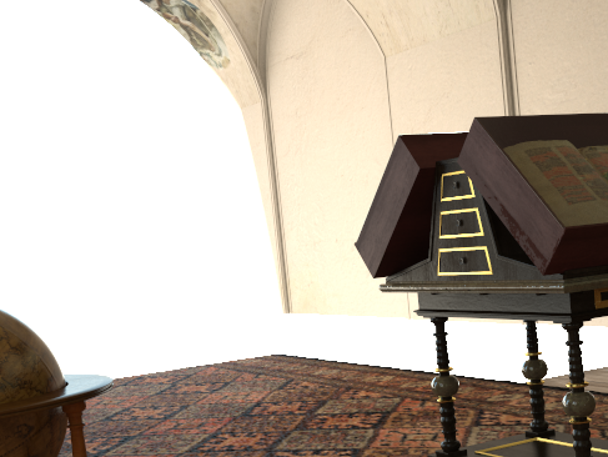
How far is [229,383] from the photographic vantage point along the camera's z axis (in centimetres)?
1172

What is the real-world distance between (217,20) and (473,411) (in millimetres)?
14442

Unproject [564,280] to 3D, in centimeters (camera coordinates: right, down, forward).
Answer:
(115, 22, 478)

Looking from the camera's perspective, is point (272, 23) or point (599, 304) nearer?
point (599, 304)

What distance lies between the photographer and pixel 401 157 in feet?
18.9

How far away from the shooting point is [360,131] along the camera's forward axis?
18.9 m

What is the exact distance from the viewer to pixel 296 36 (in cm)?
2073

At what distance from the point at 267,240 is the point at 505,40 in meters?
8.69

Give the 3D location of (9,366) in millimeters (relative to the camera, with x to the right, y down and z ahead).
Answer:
(-1108, 527, 4321)

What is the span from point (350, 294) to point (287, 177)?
3.04 m

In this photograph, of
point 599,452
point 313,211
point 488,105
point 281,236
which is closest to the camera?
point 599,452

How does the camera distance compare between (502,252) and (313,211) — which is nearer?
(502,252)

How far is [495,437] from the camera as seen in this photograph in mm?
7295

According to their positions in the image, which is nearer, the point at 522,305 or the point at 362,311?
the point at 522,305

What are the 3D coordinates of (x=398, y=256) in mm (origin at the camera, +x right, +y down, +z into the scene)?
(521, 154, 6081)

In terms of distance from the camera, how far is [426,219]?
5.93m

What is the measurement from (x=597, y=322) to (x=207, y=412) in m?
6.03

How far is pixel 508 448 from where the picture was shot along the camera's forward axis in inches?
238

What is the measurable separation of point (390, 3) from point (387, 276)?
11.4 metres

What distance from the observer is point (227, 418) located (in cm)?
937

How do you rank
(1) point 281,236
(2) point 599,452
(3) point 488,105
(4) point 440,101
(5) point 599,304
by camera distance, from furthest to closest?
(1) point 281,236 > (4) point 440,101 > (3) point 488,105 > (2) point 599,452 > (5) point 599,304

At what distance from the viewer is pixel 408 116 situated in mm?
17275

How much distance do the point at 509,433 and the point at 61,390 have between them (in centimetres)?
379
